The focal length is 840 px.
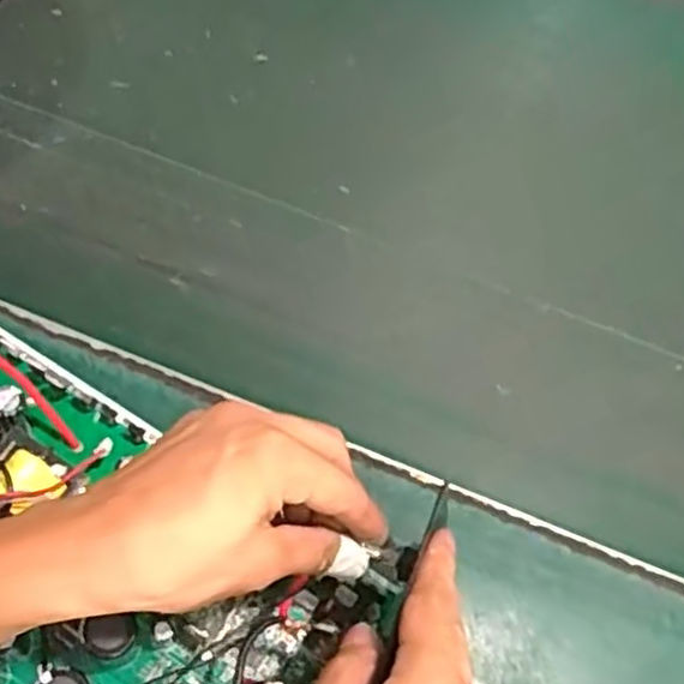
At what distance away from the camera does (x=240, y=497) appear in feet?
0.99

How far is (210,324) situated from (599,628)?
26.0 centimetres

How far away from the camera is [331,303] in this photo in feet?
1.66

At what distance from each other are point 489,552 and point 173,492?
200 mm

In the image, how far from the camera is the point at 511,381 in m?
0.50

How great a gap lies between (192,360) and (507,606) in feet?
0.69

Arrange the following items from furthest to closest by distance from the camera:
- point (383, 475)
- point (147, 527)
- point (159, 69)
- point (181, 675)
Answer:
point (159, 69)
point (383, 475)
point (181, 675)
point (147, 527)

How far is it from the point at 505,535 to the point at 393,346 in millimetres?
127

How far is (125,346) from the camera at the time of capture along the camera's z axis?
0.47 m

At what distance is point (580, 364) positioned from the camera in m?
0.52

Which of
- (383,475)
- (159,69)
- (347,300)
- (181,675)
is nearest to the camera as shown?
(181,675)

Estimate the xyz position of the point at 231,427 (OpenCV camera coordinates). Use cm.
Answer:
(-4.3, 3.3, 31.5)

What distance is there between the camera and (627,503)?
0.47 m

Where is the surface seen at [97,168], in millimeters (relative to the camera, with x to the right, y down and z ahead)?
(-153, -104, 527)

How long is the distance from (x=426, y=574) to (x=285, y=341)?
0.20 m

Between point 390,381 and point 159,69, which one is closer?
point 390,381

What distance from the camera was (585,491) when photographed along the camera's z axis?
47.0 centimetres

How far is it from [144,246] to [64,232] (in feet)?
0.16

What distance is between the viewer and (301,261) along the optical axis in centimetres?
51.8

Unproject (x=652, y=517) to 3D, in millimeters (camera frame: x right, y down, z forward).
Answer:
(163, 97, 466)

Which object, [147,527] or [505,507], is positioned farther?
[505,507]

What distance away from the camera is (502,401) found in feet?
1.63

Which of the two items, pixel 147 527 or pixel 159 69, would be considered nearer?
pixel 147 527
